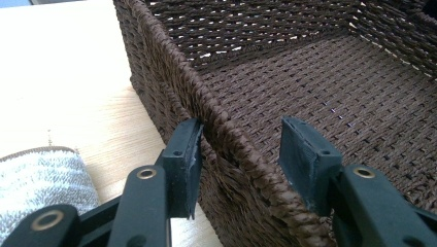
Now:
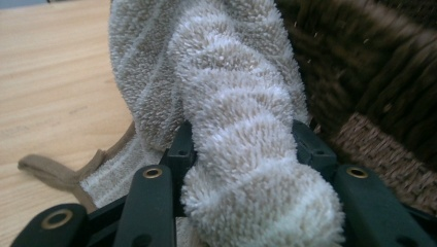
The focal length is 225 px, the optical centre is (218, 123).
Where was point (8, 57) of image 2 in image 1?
out of view
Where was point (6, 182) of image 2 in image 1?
out of view
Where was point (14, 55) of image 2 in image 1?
out of view
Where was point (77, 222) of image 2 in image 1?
on the gripper
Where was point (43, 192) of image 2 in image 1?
out of view
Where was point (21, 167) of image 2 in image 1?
out of view
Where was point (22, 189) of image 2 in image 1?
out of view
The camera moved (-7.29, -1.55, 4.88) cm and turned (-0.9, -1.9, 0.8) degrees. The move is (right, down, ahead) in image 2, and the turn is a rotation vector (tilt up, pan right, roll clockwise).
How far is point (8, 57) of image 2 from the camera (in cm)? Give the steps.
In image 1: out of view, so can't triangulate
Depth by eye ≈ 22.4 cm
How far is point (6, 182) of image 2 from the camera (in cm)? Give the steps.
In image 1: out of view, so can't triangulate
Depth by eye ≈ 14.8 cm
